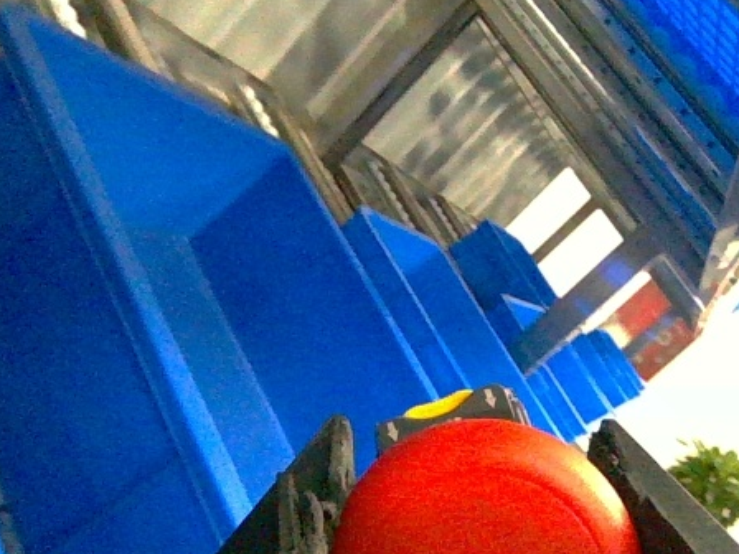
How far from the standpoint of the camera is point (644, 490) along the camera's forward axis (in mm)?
76

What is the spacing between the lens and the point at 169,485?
0.343 metres

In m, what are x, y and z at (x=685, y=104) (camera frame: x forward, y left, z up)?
(0.558, -0.275, 0.150)

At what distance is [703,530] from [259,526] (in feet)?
0.161

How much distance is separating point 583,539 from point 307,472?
0.033 meters

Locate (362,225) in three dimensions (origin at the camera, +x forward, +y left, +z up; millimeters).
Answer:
(852, 9, 66)

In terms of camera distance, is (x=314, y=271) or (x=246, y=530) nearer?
(x=246, y=530)

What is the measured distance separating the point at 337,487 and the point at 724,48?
52.5cm

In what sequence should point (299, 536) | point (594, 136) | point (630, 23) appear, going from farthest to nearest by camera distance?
point (594, 136), point (630, 23), point (299, 536)

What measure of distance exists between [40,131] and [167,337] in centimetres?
16.0

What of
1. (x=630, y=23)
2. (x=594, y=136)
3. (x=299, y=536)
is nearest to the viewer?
(x=299, y=536)

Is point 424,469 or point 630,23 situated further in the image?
point 630,23

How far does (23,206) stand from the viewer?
42.7cm

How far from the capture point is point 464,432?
7.9 centimetres

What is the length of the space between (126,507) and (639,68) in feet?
1.795

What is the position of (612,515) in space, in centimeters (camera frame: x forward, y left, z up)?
(7.3, -2.8, -2.7)

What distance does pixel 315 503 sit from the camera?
7.5cm

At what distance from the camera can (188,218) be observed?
0.730 metres

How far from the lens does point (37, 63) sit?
1.432ft

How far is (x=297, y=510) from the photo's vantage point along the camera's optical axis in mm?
74

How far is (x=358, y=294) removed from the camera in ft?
2.183

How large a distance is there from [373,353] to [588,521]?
58.0cm

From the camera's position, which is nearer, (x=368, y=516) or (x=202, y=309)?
(x=368, y=516)
